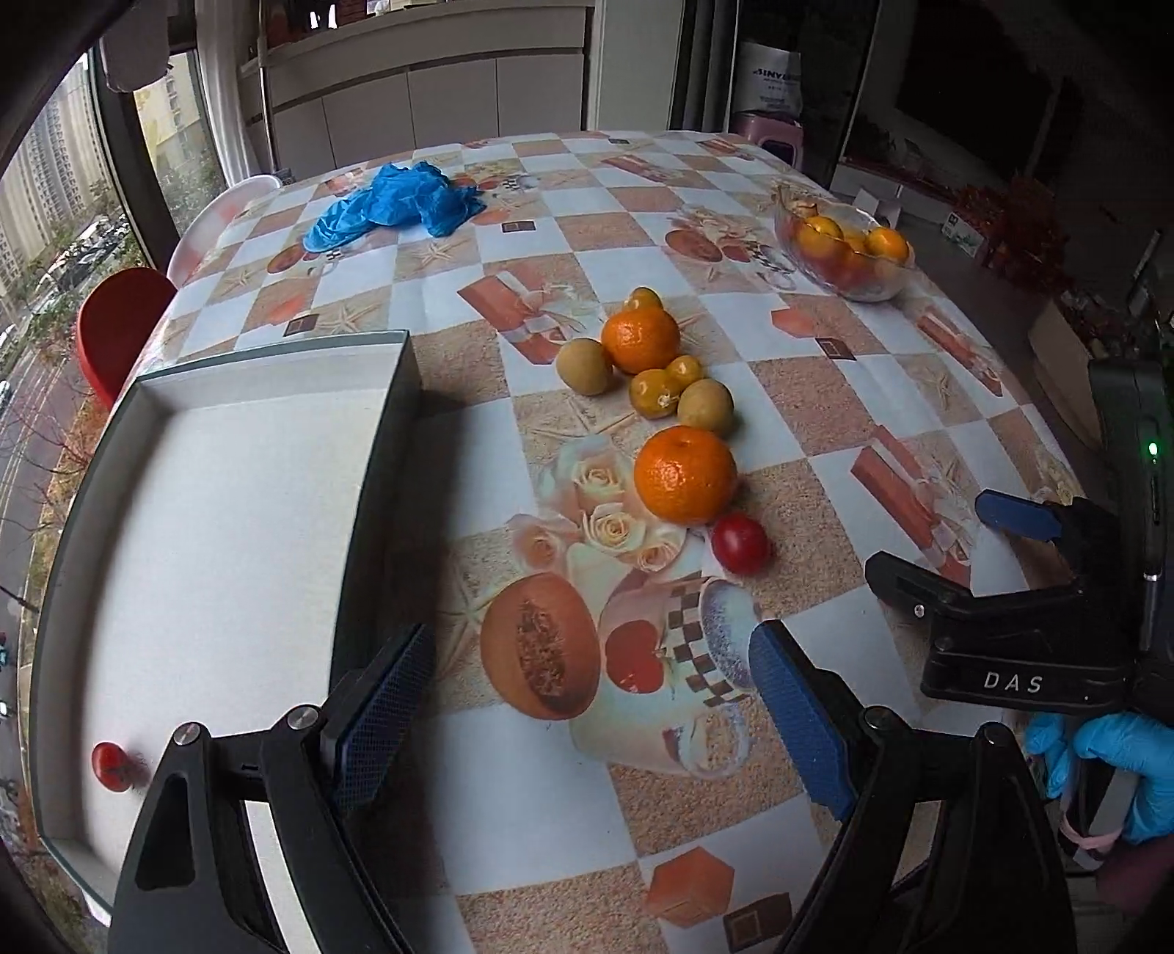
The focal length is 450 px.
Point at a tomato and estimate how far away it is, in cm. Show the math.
Position in the image: (742, 541)
Opposite edges: (717, 561), (764, 527)
Span in pixels = √((764 - 717)² + (561 - 527)²) = 58 px
True span ≈ 2.2 cm
Depth = focal length · true span / span in pixels = 450 · 2.2 / 58 = 17.1 cm
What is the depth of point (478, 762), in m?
0.130
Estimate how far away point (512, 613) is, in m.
0.158
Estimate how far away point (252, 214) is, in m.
0.350
